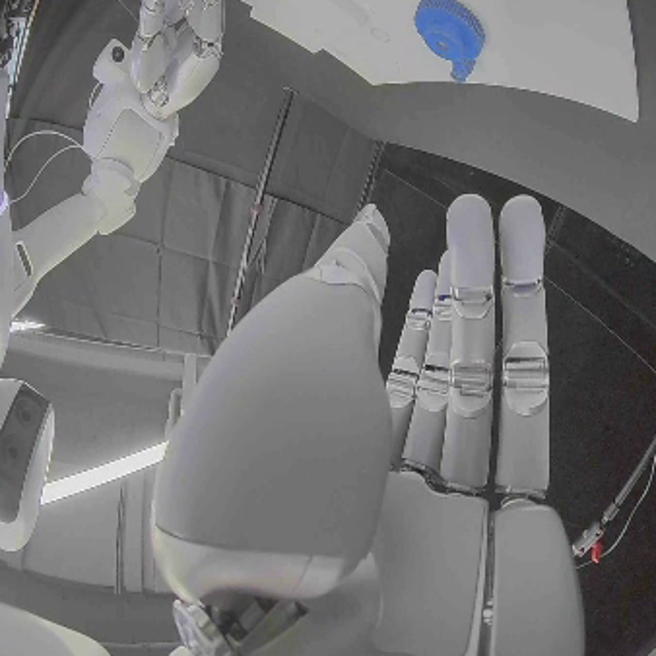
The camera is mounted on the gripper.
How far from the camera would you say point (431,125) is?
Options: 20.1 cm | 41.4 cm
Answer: 41.4 cm
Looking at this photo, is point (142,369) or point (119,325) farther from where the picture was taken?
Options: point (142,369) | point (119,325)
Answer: point (142,369)
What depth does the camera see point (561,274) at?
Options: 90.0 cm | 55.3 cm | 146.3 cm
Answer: 55.3 cm
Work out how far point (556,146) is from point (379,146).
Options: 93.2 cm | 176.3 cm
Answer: 93.2 cm
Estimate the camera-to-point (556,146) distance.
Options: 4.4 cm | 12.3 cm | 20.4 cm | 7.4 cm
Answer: 20.4 cm
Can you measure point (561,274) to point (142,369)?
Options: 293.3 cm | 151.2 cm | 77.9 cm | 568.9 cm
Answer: 293.3 cm
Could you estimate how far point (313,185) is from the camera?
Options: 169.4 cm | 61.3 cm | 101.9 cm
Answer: 101.9 cm
